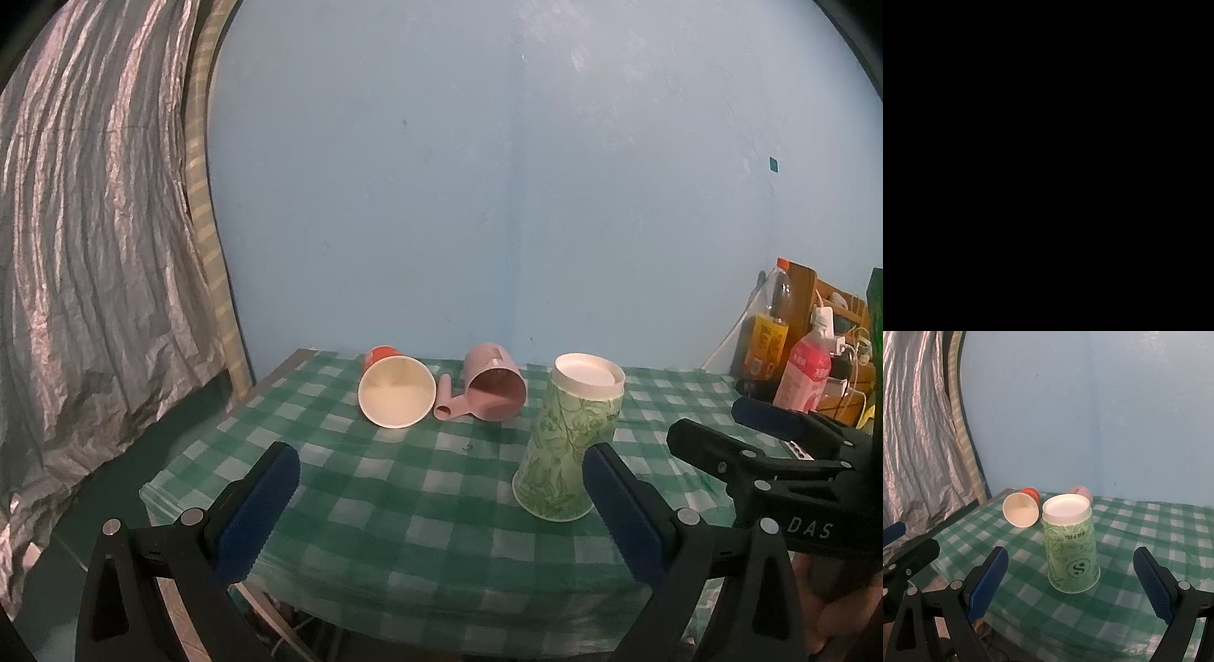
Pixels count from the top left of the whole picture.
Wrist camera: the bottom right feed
**Set the gripper width for the green patterned paper cup located at [1071, 545]: how wide is it?
A) 6.5 cm
B) 9.7 cm**
A)

**Which is nearer to us in this shot, the checked tablecloth located at [1177, 545] or the green patterned paper cup located at [1071, 545]?
A) the checked tablecloth
B) the green patterned paper cup**
B)

